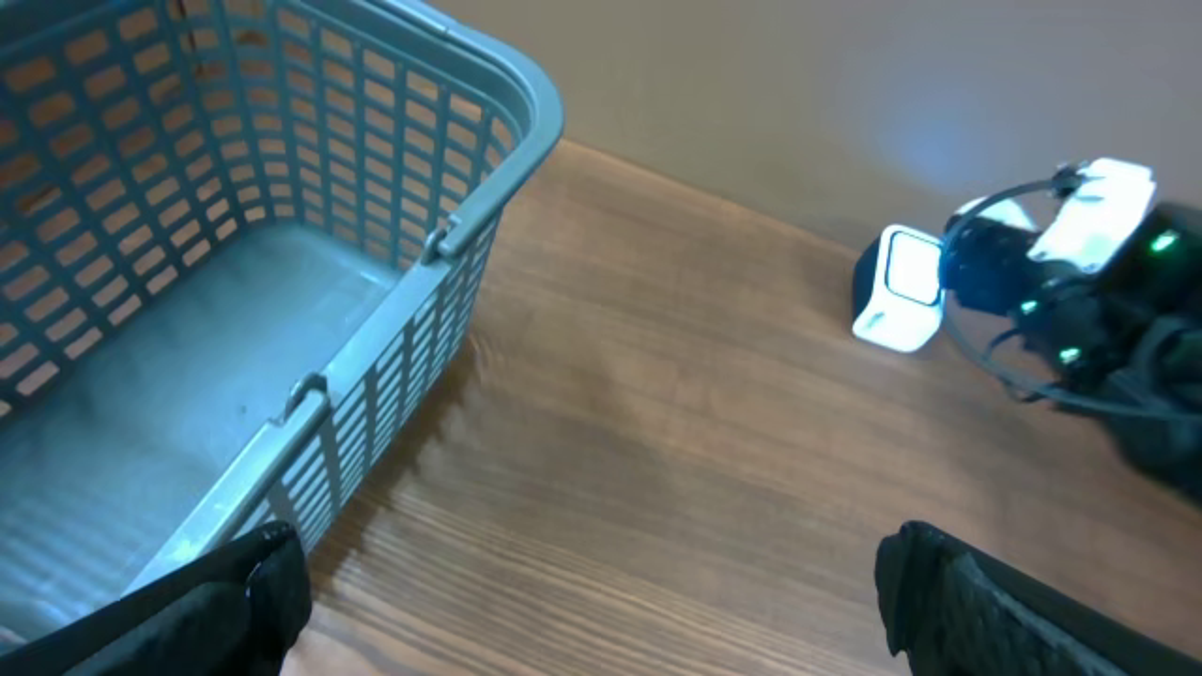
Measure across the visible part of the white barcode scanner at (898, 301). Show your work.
Real size ~ 14.6 cm
Edge pixels: (898, 226), (898, 350)
Size in the image = 350 - 226 = 124 px
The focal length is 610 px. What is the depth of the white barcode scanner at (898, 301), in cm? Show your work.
Distance = focal length * real size / size in the image = 610 * 14.6 / 124 = 71.8 cm
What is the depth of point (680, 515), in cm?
55.0
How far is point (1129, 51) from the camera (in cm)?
56.8
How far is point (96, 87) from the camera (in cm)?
40.7
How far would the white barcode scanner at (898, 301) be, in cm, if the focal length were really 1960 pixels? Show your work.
Distance = focal length * real size / size in the image = 1960 * 14.6 / 124 = 230.8 cm
